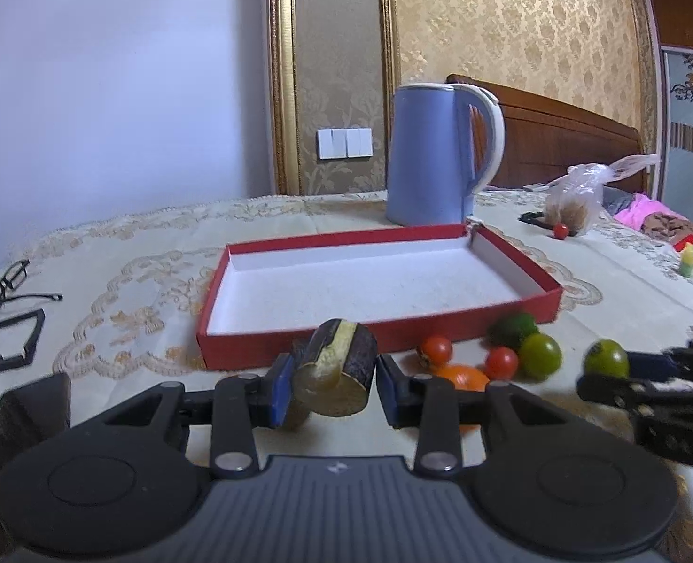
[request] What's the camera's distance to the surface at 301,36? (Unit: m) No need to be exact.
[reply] 0.83 m
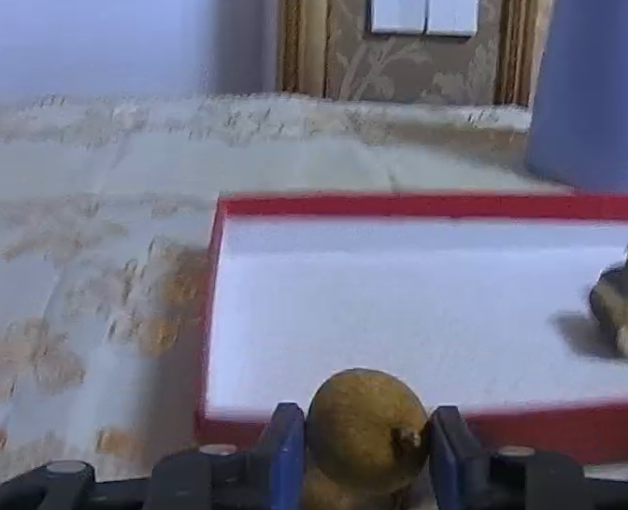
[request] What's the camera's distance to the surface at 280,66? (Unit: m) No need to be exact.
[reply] 0.95 m
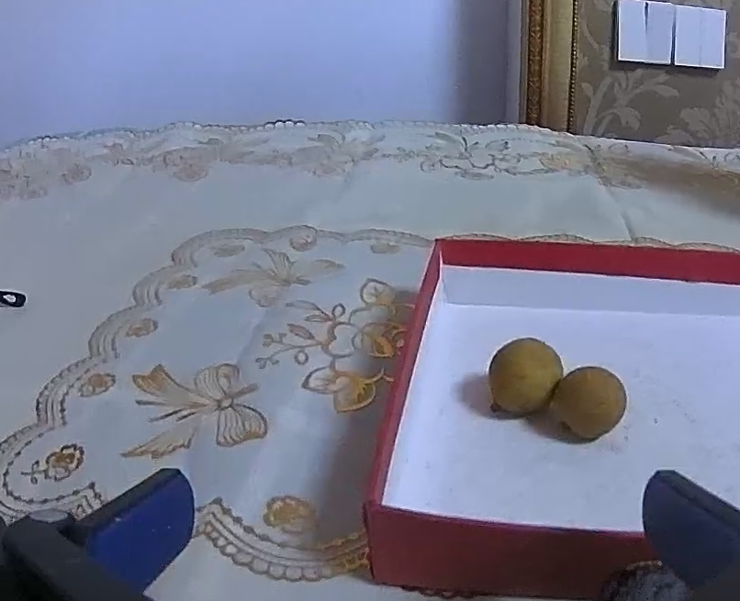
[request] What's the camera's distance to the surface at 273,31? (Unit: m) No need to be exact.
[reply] 0.94 m
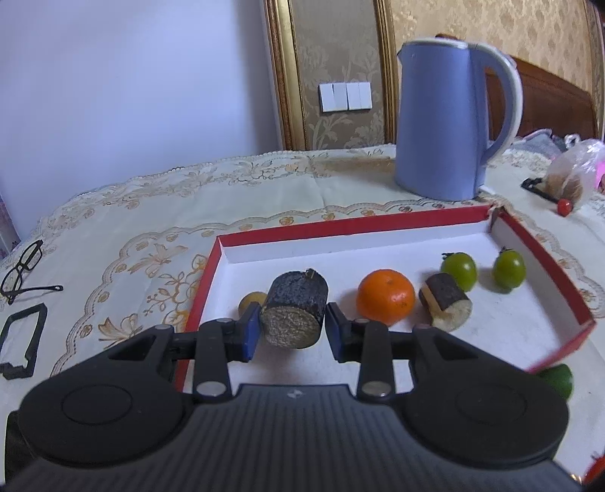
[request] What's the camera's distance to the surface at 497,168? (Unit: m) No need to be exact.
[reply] 0.46 m
